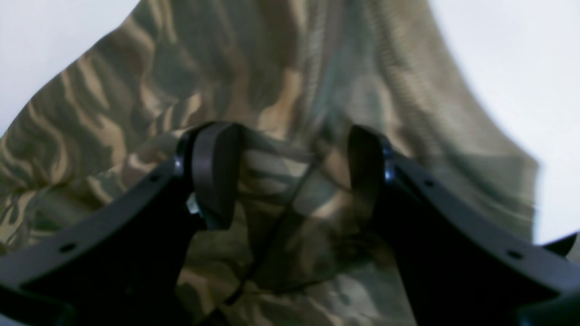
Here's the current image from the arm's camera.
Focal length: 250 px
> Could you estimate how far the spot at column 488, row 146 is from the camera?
10.7 centimeters
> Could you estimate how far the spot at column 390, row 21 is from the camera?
10.9 centimeters
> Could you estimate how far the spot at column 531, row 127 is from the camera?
10.0 centimeters
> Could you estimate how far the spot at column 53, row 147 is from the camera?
16.6 centimeters
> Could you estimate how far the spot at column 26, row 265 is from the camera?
4.8 centimeters
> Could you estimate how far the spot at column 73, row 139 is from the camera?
15.9 centimeters
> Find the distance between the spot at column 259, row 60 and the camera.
11.6 centimeters
